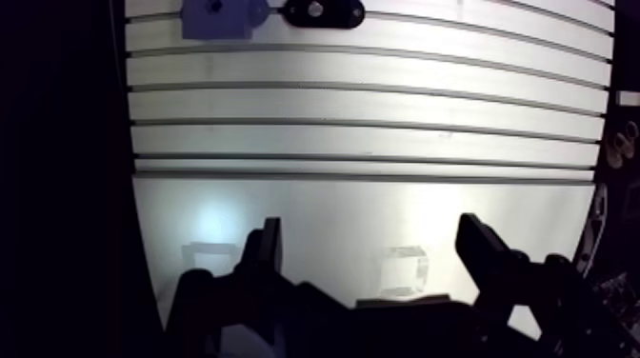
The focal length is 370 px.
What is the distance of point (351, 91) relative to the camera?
1.575ft

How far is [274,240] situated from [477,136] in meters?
0.459

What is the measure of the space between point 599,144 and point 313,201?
1.765ft

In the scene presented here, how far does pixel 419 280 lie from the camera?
579 millimetres

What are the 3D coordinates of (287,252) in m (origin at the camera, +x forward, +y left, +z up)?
(0.553, 0.029, -0.107)

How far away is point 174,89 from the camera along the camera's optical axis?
0.476 m

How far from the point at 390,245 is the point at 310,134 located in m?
0.212

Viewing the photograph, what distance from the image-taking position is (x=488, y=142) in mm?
507

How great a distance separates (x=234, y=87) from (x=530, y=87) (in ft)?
1.461

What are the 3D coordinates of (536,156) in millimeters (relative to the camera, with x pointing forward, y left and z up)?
(515, -380, 43)

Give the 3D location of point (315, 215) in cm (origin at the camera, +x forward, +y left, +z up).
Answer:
(53.4, -1.4, -4.8)

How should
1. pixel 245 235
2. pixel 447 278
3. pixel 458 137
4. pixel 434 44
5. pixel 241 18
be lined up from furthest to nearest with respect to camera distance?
pixel 447 278, pixel 245 235, pixel 458 137, pixel 434 44, pixel 241 18

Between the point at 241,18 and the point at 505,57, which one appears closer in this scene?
the point at 241,18

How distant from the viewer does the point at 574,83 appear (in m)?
0.474

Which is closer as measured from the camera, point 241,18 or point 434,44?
point 241,18

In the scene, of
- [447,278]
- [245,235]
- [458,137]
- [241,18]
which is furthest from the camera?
[447,278]

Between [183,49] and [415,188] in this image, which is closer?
[183,49]

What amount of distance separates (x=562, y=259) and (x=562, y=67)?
1.687 feet

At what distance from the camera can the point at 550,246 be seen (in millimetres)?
567

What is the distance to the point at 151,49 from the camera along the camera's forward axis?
45.7cm

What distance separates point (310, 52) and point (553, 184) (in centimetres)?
45.7

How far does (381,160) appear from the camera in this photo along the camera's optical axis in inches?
20.38

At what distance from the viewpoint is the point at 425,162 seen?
520 mm
